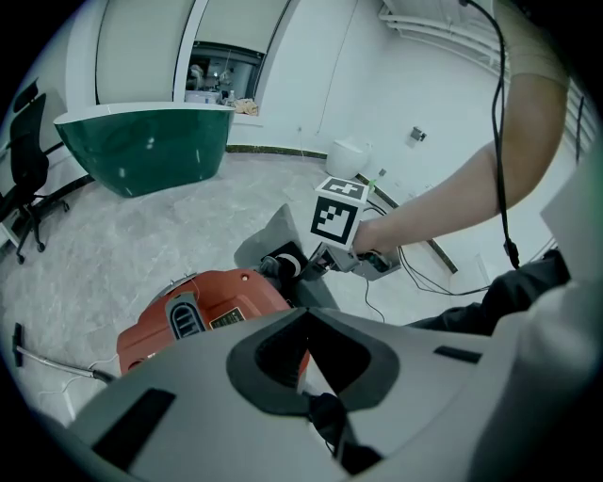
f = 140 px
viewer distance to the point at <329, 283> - 745mm
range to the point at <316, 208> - 179mm
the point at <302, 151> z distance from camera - 1905mm
